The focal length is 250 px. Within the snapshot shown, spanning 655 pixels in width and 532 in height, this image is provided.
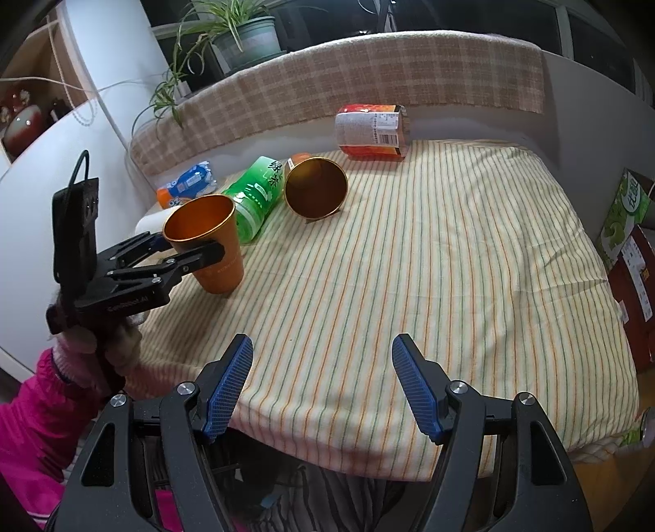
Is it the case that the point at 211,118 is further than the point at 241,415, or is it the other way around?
the point at 211,118

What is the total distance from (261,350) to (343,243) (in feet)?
0.421

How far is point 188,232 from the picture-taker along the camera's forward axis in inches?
8.99

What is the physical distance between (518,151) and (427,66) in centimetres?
18.5

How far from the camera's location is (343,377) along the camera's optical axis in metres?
0.166

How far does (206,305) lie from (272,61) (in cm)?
39.0

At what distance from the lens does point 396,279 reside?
20.4 cm

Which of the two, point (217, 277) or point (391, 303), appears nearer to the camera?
point (391, 303)

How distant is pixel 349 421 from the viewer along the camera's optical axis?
5.60 inches

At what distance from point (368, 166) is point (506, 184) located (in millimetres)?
192

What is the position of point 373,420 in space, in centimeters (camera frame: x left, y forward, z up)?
(-3.3, 14.0, -9.6)

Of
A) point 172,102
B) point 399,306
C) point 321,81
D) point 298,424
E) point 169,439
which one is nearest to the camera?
point 169,439

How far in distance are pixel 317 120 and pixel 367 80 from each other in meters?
0.114

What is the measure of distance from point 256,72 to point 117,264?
0.369m

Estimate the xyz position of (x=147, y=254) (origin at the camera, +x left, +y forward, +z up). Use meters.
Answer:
(0.179, 0.214, 0.019)

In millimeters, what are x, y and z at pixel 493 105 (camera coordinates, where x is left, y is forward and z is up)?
(-270, 264, 264)

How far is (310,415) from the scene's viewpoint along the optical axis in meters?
0.151

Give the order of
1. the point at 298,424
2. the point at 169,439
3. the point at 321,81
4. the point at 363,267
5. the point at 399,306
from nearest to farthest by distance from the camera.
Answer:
1. the point at 169,439
2. the point at 298,424
3. the point at 399,306
4. the point at 363,267
5. the point at 321,81

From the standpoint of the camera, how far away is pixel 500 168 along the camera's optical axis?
9.65 inches

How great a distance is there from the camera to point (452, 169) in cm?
27.1

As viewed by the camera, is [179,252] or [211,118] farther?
[211,118]

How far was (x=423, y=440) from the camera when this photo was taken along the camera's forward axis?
0.397 ft

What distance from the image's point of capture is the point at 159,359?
0.714 ft
